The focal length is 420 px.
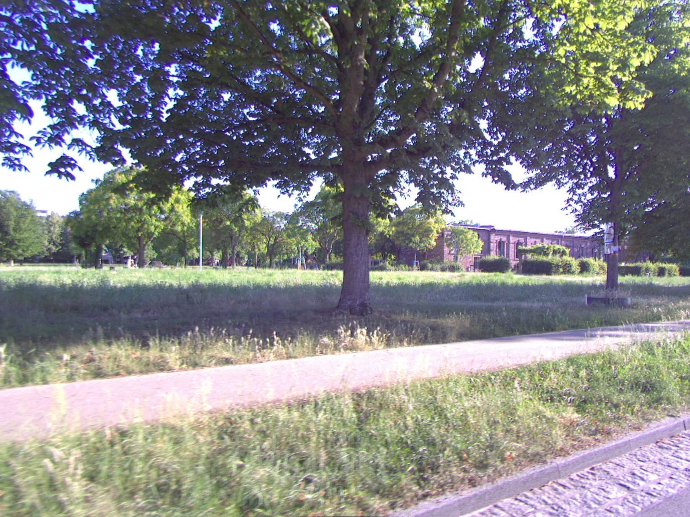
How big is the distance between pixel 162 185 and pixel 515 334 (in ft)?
28.0

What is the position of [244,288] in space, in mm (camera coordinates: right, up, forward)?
(-3023, -867, 12797)

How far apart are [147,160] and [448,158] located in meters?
6.06

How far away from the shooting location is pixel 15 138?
896 centimetres

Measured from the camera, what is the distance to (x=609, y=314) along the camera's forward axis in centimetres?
1027

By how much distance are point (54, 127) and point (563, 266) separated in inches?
2111

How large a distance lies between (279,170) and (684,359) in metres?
9.69

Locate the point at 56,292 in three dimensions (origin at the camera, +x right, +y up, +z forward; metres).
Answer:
(-6.55, -0.74, 9.72)

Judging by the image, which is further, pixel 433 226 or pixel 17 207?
pixel 17 207

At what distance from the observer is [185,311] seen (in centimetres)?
750

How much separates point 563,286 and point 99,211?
31307mm

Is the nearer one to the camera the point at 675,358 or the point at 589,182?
the point at 675,358

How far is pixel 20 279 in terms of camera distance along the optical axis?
9687mm

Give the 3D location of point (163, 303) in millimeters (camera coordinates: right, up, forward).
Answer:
(-3829, -912, 8997)

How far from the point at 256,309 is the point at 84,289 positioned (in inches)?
210

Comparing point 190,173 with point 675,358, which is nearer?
point 675,358

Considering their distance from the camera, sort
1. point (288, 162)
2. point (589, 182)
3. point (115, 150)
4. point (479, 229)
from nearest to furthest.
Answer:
point (115, 150) → point (288, 162) → point (589, 182) → point (479, 229)

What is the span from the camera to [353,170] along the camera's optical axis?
8.65m

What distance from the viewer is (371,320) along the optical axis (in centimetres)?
757

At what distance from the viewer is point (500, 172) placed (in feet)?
33.5

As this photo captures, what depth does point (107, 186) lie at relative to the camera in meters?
30.9

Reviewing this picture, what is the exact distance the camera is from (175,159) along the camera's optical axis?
10.2 meters

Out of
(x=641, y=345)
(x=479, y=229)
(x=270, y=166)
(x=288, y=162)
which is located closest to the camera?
(x=641, y=345)
